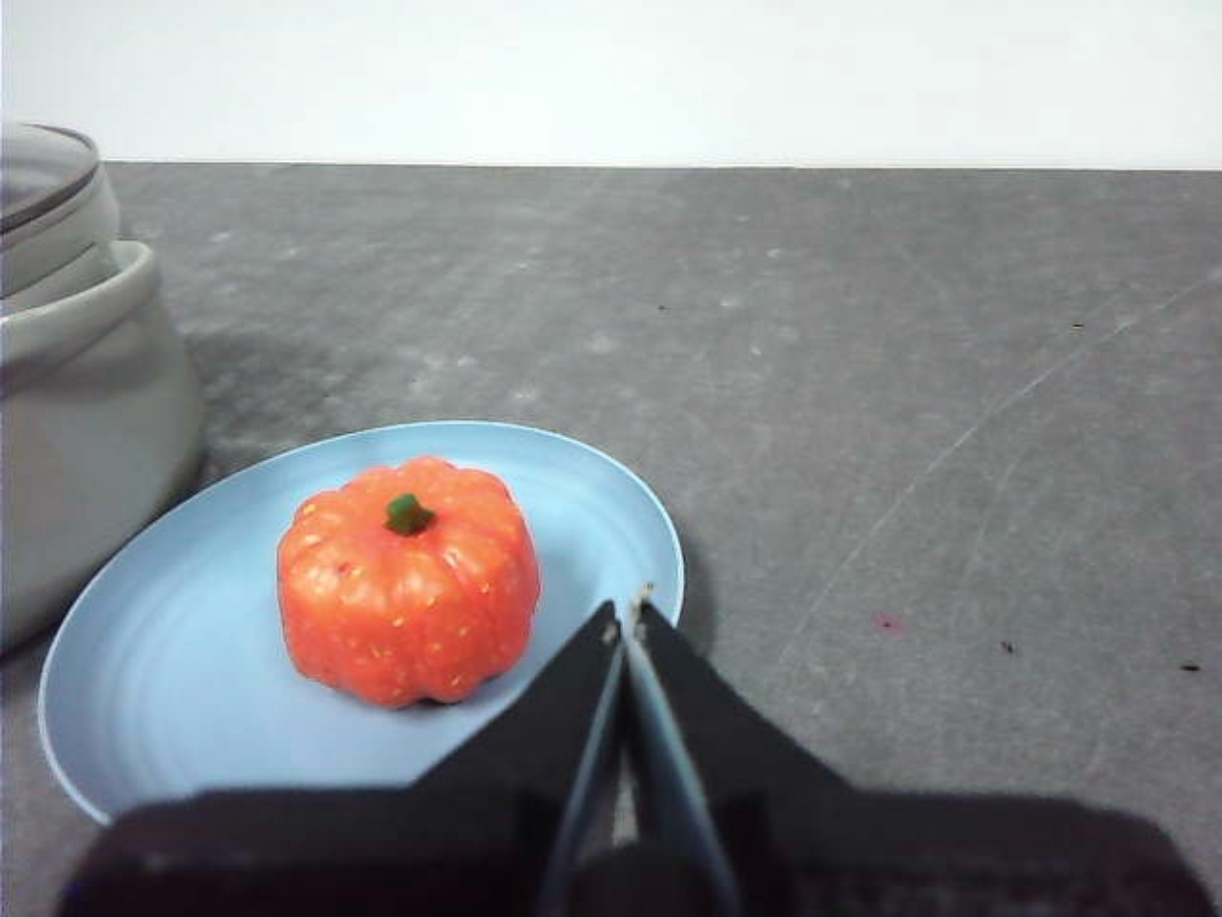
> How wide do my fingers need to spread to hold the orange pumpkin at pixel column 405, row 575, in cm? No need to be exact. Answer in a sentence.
I'd put it at 7 cm.
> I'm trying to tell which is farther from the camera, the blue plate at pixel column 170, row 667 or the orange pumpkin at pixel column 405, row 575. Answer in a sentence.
The blue plate is farther.
